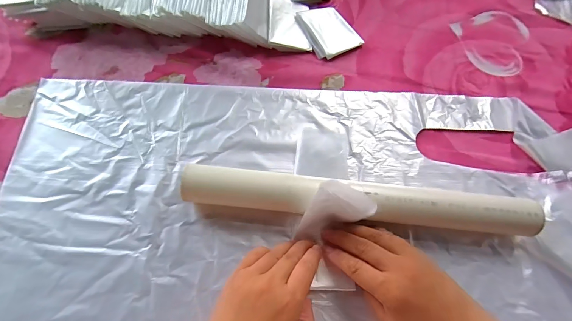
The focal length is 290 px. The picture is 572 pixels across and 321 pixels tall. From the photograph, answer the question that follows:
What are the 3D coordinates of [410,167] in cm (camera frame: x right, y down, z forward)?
(14.5, 0.8, 33.8)

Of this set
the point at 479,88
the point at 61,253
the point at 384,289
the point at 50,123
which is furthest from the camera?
the point at 479,88

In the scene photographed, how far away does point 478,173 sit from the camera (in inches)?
13.30

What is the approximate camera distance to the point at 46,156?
0.32m

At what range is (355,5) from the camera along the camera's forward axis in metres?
0.44

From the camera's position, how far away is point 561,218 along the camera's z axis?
0.988 ft

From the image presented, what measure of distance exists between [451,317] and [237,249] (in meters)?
0.20

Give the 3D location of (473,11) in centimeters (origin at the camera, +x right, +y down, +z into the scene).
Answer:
(28.6, -22.7, 44.2)

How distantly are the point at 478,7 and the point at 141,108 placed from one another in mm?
509

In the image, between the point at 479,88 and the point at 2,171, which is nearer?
the point at 2,171

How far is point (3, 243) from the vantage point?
0.924ft

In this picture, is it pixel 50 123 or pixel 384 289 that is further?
pixel 50 123

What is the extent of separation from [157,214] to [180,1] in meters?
0.27

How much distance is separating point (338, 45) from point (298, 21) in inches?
2.62

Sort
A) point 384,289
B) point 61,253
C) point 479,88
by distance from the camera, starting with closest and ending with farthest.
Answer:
point 384,289 → point 61,253 → point 479,88

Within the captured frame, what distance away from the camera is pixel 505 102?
375mm

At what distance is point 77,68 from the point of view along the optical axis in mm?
363

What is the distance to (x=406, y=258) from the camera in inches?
9.93

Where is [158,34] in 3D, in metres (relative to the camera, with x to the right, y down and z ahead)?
(-0.171, -0.169, 0.389)

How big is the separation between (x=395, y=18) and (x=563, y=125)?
0.26 metres

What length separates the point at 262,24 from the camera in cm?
38.5

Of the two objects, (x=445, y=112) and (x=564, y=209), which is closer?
(x=564, y=209)

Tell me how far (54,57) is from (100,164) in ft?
0.55
